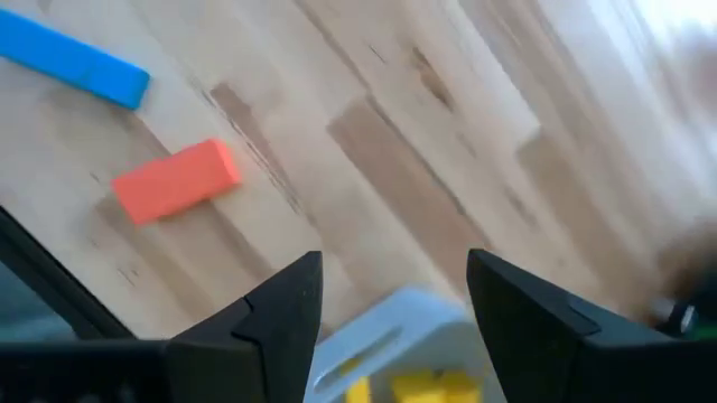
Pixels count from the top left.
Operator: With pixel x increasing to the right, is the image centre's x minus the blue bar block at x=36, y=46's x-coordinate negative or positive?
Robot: Positive.
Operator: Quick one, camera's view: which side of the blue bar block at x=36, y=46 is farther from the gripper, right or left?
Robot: Left.
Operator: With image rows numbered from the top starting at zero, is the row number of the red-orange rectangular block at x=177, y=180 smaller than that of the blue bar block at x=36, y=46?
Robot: No.
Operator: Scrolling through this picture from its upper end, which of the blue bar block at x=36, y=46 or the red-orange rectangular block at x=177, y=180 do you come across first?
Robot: The blue bar block.
